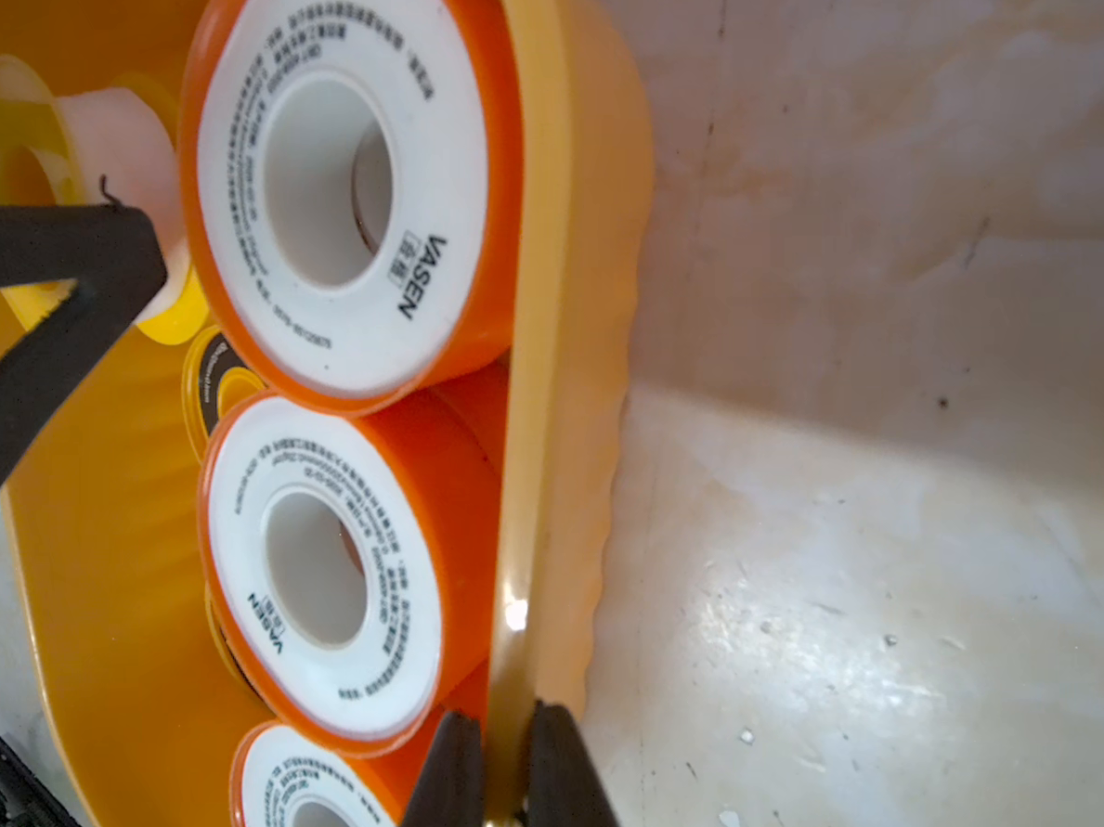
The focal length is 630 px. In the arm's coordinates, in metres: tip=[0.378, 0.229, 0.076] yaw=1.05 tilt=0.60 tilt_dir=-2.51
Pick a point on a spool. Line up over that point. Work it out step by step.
Spool: at (348, 127)
Going straight down, the gripper lands at: (510, 749)
Error right in the picture ≈ -0.047 m
Error up in the picture ≈ 0.088 m
Picture right, in the arm's axes = (cos(yaw), sin(yaw)) = (cos(1.05), sin(1.05)) = (0.498, 0.867)
Picture up, in the arm's axes = (-sin(yaw), cos(yaw)) = (-0.867, 0.498)
Move = error right × picture right + error up × picture up = -0.047 × (0.498, 0.867) + 0.088 × (-0.867, 0.498) = (-0.100, 0.003) m
New position = tip + move = (0.378, 0.229) + (-0.100, 0.003) = (0.278, 0.232) m
Distance to move = √((-0.100)² + 0.003²) = 0.100 m
Lined up to begin with (within 0.02 m)? 0.100 ≥ 0.02, so no
